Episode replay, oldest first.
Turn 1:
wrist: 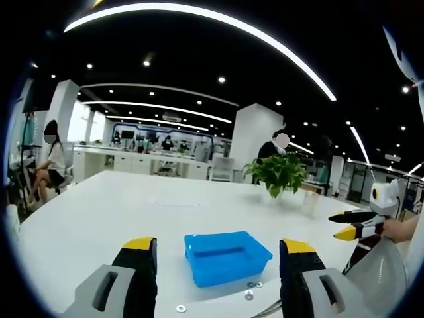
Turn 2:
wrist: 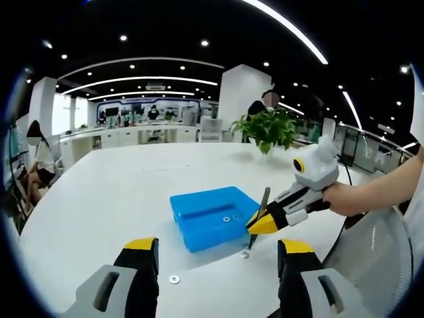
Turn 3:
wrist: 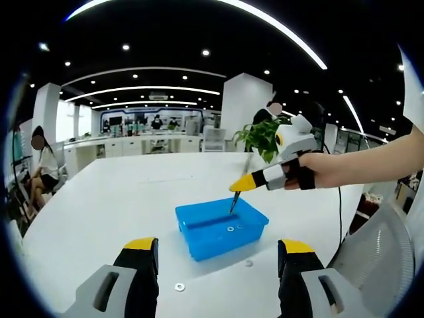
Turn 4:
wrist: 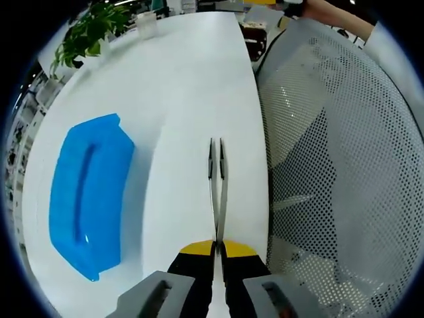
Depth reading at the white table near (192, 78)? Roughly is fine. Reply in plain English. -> Looking through the camera, the white table near (192, 78) is about 0.2 metres away.
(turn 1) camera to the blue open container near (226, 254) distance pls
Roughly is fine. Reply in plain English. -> Measured from the camera, the blue open container near (226, 254) is 0.3 metres away.
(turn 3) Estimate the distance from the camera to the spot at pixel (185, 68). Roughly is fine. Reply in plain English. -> The camera is separated from the spot at pixel (185, 68) by 2.9 metres.
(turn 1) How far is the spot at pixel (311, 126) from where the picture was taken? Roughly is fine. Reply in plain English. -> The spot at pixel (311, 126) lies at roughly 3.6 metres from the camera.
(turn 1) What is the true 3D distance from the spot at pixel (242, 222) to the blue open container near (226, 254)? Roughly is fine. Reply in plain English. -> The direct distance between the spot at pixel (242, 222) and the blue open container near (226, 254) works out to 0.2 metres.
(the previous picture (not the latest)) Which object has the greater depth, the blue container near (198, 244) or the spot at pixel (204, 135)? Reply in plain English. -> Of the blue container near (198, 244) and the spot at pixel (204, 135), the one farther from the camera is the spot at pixel (204, 135).
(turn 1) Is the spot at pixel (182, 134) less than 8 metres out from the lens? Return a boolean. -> true
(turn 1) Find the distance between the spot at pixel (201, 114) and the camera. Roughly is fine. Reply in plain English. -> The spot at pixel (201, 114) lies at roughly 4.9 metres from the camera.
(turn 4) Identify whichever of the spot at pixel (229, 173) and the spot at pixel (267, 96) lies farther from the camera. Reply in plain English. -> Of the spot at pixel (229, 173) and the spot at pixel (267, 96), the one with the larger depth is the spot at pixel (267, 96).
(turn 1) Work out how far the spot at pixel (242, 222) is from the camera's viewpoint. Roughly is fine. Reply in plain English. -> The distance between the lens and the spot at pixel (242, 222) is 0.5 metres.
